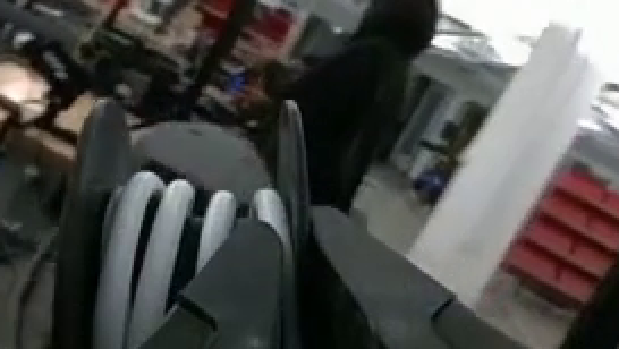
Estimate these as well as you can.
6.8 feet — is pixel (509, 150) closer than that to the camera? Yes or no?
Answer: no
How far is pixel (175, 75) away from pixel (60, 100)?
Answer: about 3.7 feet
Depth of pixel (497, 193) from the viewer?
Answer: about 15.3 feet
